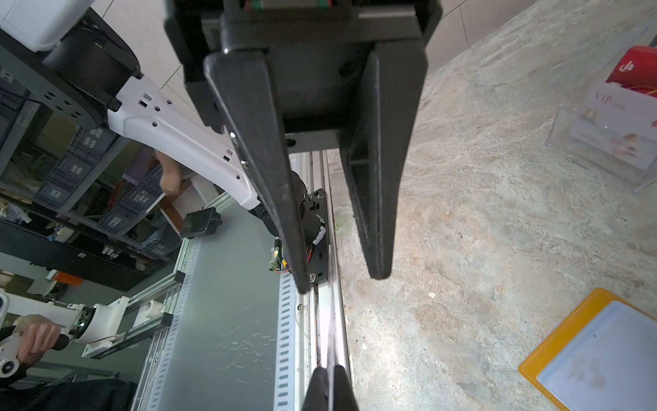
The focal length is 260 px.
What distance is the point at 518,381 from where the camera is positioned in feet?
0.783

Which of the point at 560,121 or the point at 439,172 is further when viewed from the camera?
the point at 439,172

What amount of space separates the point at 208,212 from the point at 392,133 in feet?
2.498

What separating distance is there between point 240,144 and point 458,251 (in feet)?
1.081

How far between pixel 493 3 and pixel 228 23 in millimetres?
663

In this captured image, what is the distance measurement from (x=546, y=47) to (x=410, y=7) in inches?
18.59

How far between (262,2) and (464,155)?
395 mm

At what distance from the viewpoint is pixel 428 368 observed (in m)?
0.285

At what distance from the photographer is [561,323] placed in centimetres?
24.1

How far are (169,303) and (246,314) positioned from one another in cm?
35.1

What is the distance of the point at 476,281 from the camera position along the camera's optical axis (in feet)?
1.007

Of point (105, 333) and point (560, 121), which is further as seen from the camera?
point (105, 333)

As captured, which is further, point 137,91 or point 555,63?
point 555,63

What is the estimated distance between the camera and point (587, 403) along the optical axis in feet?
0.666

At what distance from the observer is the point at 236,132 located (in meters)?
0.085

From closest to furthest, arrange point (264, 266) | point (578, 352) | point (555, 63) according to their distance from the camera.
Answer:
point (578, 352) → point (555, 63) → point (264, 266)

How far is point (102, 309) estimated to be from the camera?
2.547ft

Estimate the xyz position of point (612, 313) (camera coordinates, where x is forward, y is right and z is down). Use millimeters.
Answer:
(224, 248, 88)

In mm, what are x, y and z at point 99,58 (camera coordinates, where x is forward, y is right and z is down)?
(283, -238, -142)

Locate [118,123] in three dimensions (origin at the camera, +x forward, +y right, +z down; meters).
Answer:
(0.288, -0.228, -0.082)

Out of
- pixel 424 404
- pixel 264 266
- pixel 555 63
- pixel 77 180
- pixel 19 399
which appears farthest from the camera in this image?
pixel 77 180

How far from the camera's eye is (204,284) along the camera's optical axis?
0.642 metres

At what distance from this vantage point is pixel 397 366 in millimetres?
305
